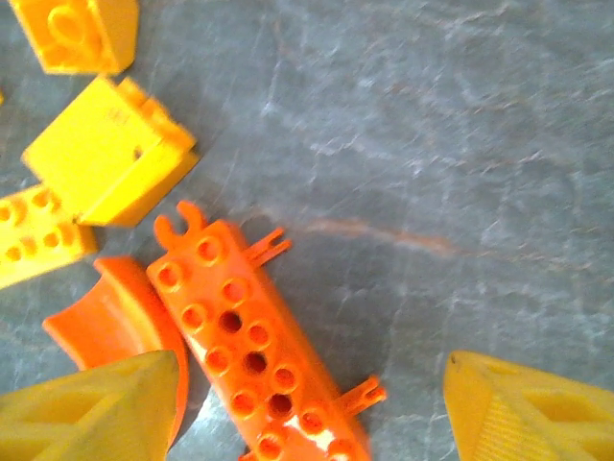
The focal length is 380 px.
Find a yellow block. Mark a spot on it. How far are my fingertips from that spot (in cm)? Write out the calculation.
Where the fingertips would meet: at (312, 368), depth: about 9.3 cm
Yellow block: at (113, 153), depth: about 12.1 cm
Forward = object depth - fingertip depth = 12.1 - 9.3 = 2.8 cm
Right of the fingertips: about -6.4 cm
Down from the fingertips: about -5.9 cm
Straight-line distance = sqrt(forward^2 + right^2 + down^2) = sqrt(2.8^2 + (-6.4)^2 + (-5.9)^2) = 9.1 cm
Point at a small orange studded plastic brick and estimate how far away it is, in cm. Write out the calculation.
Location: (41, 240)
Edges: (22, 191), (50, 270)
Apparent size = sqrt((50 - 22)^2 + (270 - 191)^2) = 84 px
Actual size: about 3.2 cm
Distance = focal length * actual size / apparent size = 380 * 3.2 / 84 = 14.5 cm
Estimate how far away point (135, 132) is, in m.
0.12
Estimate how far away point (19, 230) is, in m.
0.14
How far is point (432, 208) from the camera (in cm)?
14.0
